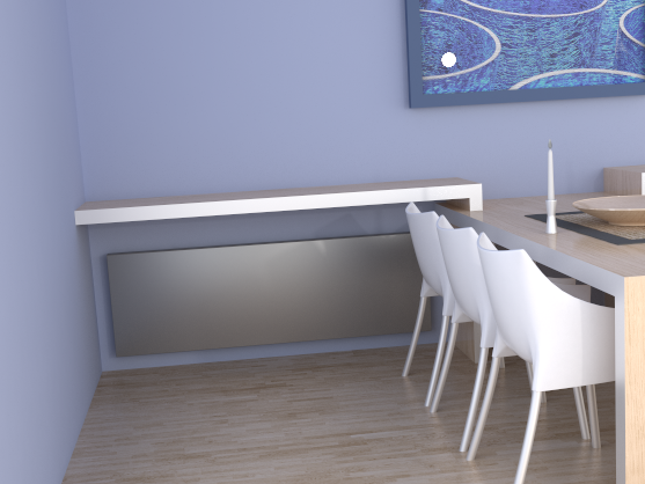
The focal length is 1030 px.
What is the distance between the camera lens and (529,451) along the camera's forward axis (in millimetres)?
3035

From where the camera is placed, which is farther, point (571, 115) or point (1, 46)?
point (571, 115)

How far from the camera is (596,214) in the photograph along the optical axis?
3.85 metres

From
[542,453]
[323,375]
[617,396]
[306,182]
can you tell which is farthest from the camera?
[306,182]

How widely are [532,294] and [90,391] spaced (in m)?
2.31

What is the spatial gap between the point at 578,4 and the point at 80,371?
9.60 feet

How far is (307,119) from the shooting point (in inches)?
198

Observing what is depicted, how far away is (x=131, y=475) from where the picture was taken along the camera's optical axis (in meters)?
3.56

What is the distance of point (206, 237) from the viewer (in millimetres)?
5038

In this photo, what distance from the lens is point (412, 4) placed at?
4.94m

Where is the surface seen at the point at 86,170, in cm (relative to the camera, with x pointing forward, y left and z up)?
(493, 113, 34)

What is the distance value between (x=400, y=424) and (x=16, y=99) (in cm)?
184

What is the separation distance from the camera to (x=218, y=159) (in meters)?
5.00

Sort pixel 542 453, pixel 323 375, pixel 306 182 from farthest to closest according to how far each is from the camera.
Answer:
1. pixel 306 182
2. pixel 323 375
3. pixel 542 453

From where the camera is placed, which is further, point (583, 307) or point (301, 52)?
point (301, 52)

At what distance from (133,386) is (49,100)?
1.43m

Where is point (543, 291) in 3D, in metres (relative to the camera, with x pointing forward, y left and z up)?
(3.00, -0.65, -0.14)

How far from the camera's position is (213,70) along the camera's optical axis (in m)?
4.94

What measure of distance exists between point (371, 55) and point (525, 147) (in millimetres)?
906

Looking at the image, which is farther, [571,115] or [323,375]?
[571,115]

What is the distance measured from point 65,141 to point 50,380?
1289 mm

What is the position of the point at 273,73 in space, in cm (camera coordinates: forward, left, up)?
(498, 23, 81)

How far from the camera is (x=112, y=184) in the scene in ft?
16.3
